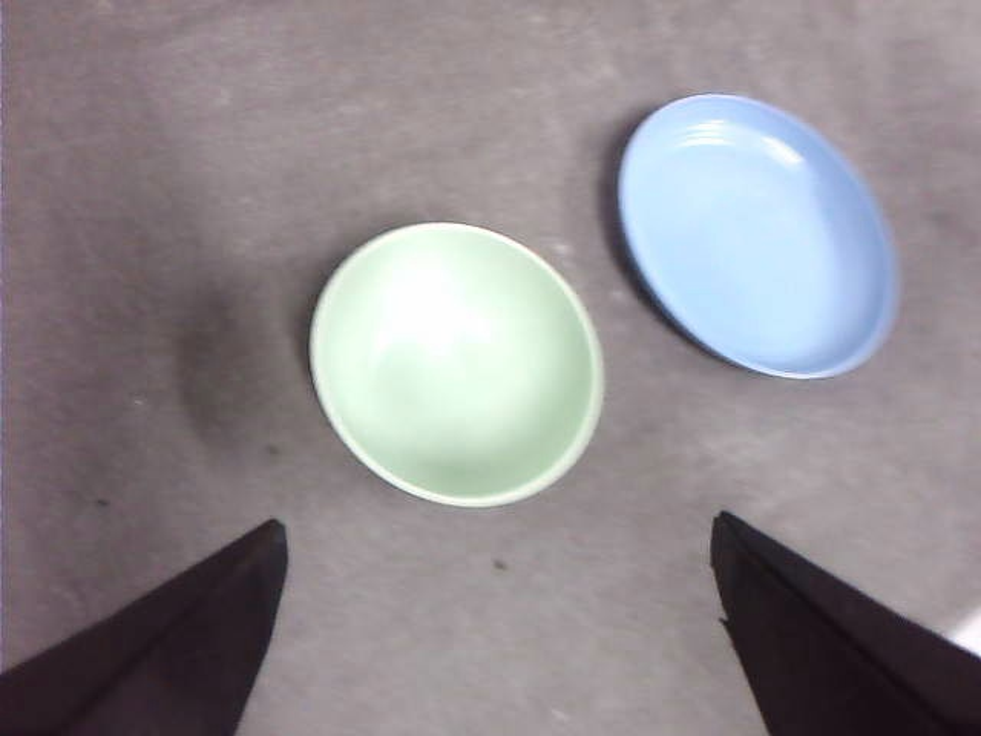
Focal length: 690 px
Someone facing the camera is told to glance toward the blue plate at pixel [757, 236]. With 12 o'clock straight ahead, should they glance nearer 9 o'clock or 3 o'clock?
9 o'clock.

If this photo were flipped horizontally, which side would the blue plate at pixel [757, 236] be on, right or left?
Left.

